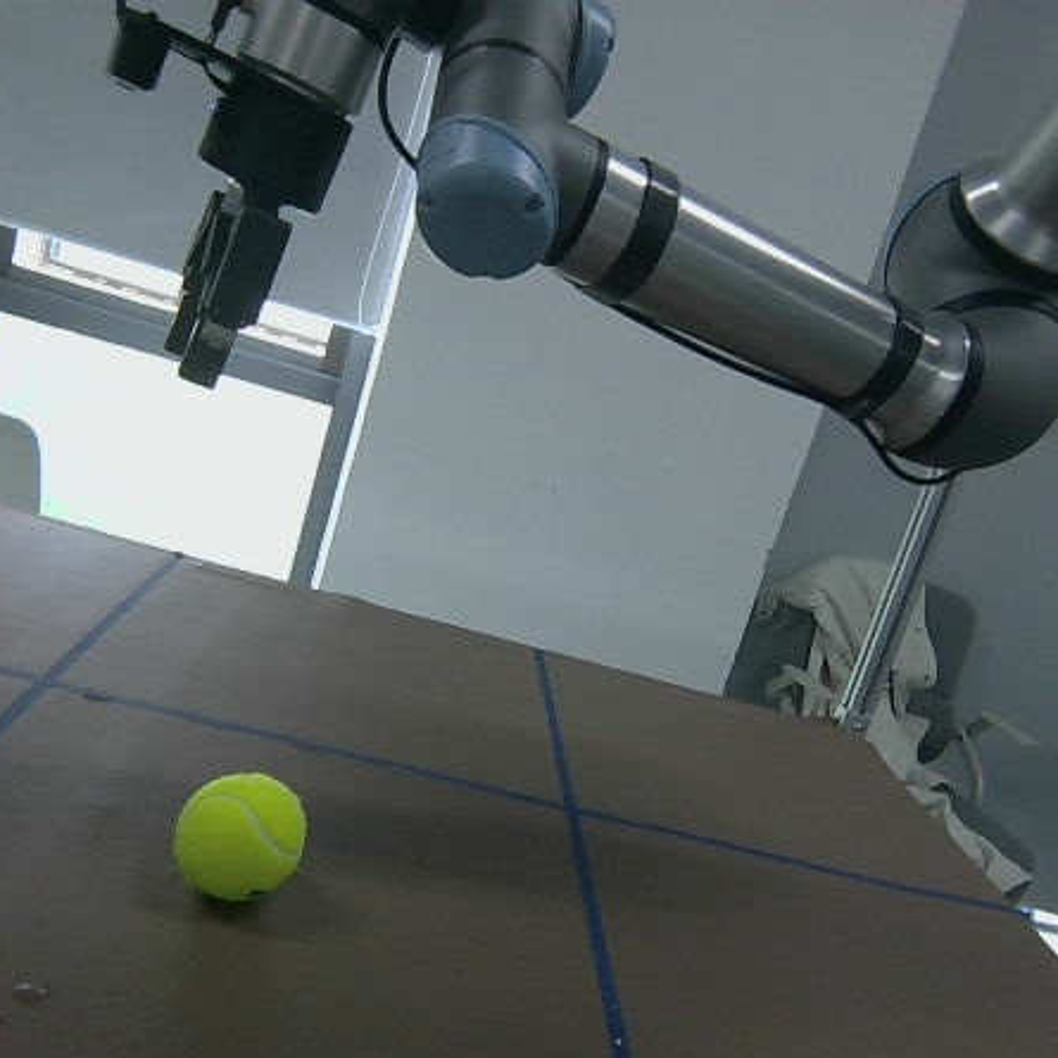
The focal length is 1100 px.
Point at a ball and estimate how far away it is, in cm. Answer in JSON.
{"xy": [241, 830], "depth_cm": 57.9}
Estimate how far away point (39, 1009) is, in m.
0.48
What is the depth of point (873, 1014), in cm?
70.6
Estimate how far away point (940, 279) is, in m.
0.74
